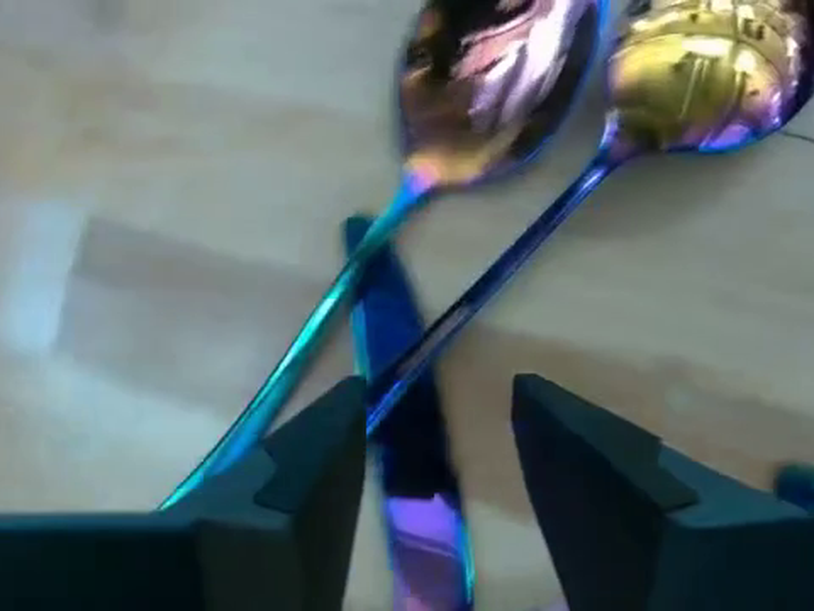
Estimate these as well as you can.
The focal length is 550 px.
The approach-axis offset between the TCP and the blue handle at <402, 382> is 2.7 cm.
